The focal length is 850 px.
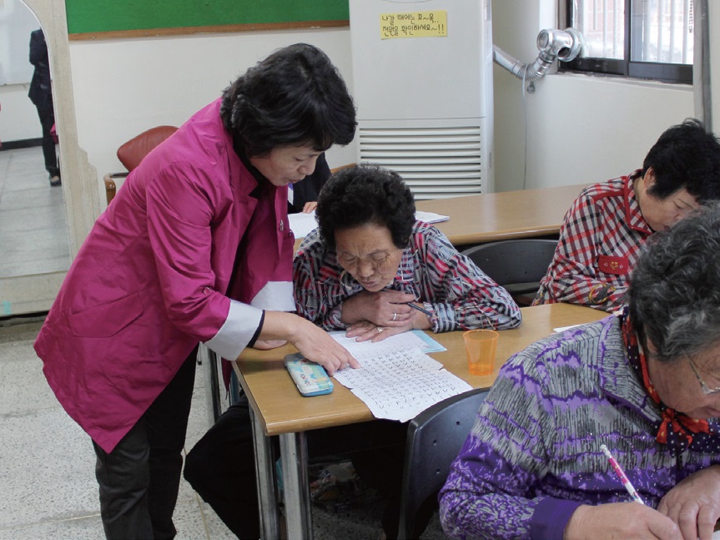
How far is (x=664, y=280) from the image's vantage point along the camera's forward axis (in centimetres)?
109

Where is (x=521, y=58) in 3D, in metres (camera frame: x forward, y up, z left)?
(4.78, 1.19, -0.91)

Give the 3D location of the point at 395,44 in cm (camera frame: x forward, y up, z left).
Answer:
(433, 115, -18)

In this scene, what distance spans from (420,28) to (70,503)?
2.79 meters

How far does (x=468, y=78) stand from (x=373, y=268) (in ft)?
8.36

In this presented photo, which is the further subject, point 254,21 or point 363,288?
point 254,21

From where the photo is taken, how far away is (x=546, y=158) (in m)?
4.59

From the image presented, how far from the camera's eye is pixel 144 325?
1808 mm

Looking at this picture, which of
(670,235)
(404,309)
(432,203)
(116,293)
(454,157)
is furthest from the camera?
(454,157)

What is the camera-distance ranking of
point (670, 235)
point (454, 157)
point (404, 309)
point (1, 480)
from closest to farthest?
point (670, 235)
point (404, 309)
point (1, 480)
point (454, 157)

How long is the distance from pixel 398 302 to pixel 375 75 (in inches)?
99.3

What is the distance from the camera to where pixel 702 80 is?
3.16 metres

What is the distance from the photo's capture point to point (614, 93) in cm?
385

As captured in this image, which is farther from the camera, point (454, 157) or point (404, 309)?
point (454, 157)

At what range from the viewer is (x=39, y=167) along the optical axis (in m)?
4.38

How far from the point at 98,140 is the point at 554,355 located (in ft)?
12.9

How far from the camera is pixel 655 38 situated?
3.72 meters

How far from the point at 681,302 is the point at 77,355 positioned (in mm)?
1266

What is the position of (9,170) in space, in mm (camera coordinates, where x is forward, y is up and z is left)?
(4323, 509, 1797)

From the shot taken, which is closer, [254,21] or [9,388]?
[9,388]

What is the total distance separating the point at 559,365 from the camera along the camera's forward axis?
3.98ft

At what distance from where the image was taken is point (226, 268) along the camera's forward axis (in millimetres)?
1792

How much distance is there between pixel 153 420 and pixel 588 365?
1148 millimetres
